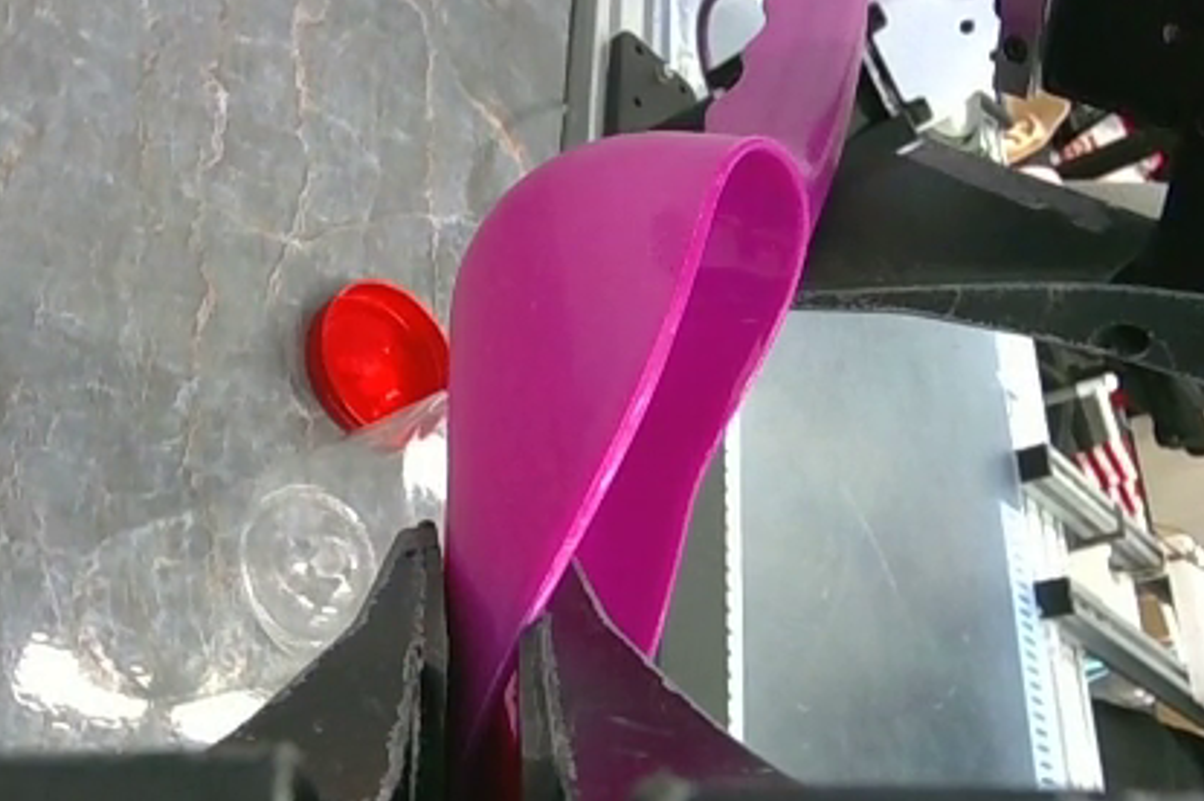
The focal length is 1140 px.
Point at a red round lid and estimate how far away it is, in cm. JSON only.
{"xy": [378, 355], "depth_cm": 44.0}
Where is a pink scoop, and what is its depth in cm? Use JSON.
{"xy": [622, 297], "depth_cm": 13.3}
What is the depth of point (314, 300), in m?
0.434
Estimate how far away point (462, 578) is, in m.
0.122
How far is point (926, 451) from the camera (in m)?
0.790
